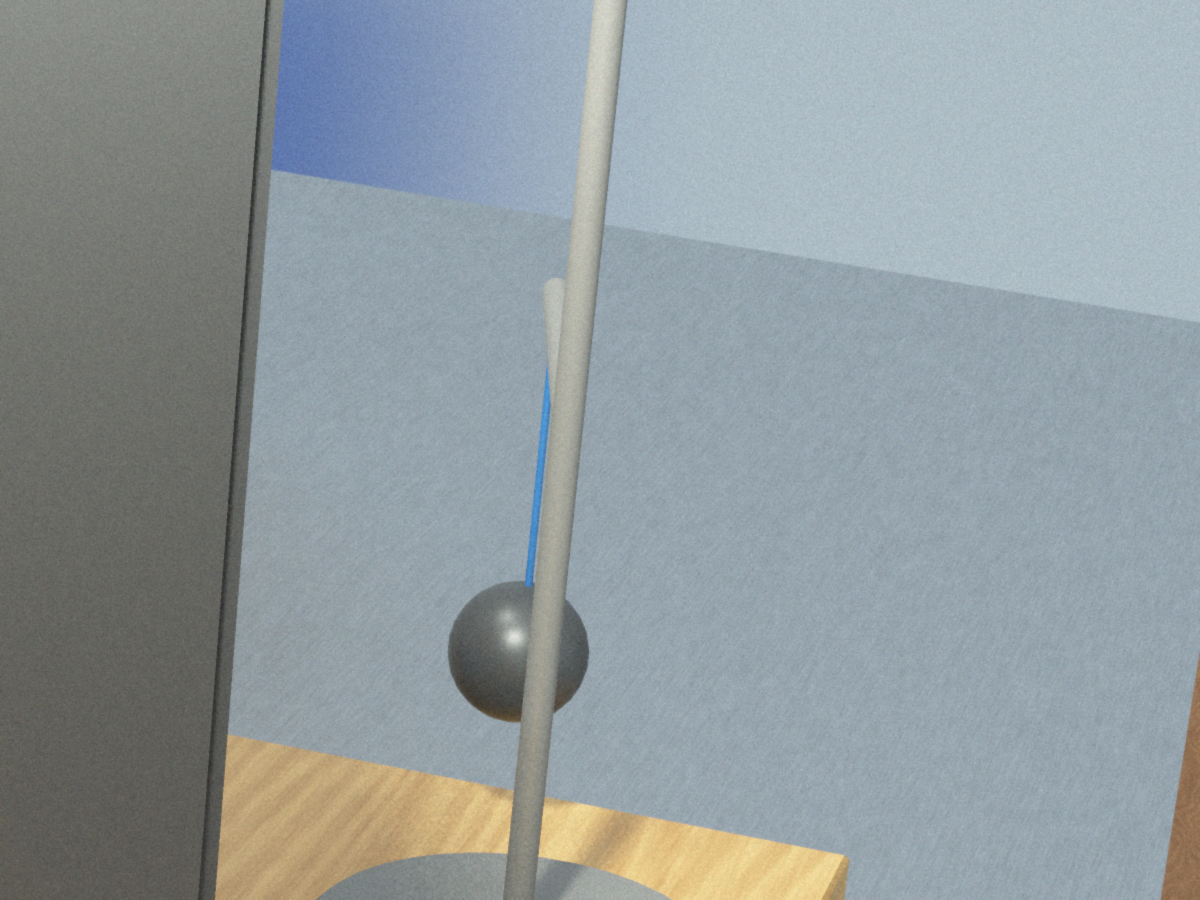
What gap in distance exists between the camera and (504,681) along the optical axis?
57.97 inches

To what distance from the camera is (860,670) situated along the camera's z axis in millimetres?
4290

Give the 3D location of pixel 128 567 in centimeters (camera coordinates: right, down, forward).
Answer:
(-12.3, 3.1, 102.9)

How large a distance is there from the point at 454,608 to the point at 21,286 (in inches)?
131.99

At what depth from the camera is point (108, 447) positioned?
1018 mm

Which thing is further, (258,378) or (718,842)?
(258,378)

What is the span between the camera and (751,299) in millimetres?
5665

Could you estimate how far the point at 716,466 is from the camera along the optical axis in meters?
4.917

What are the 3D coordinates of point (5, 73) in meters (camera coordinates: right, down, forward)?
(-0.148, -0.094, 0.982)

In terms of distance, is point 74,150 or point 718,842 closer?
point 74,150

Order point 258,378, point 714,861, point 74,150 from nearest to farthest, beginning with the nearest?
1. point 74,150
2. point 714,861
3. point 258,378

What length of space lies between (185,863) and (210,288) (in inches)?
6.32

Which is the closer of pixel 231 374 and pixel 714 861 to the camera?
pixel 231 374

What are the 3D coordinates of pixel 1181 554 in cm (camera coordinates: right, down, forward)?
(70.2, 12.6, 477.3)

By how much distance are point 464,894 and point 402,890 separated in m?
0.023

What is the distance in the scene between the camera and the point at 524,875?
4.587 ft

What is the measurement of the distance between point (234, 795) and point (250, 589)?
9.210 feet

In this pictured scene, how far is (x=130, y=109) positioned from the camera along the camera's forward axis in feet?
3.249

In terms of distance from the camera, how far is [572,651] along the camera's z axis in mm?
1480

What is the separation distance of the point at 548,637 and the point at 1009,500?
3.574 meters

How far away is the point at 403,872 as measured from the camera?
1455 millimetres

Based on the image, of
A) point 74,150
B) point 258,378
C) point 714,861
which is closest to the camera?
point 74,150

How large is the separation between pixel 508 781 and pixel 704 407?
4.343ft
